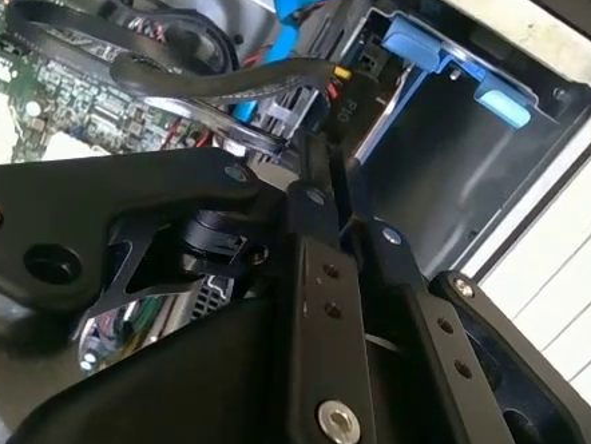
lens-to-point column 437, row 63 distance: 147 millimetres.
distance camera to point column 385, row 280: 110 millimetres.
point-to-point distance point column 182, row 123–point column 84, row 284: 249 millimetres.
camera distance point column 457, row 28 minus point column 31, row 280: 80 millimetres.
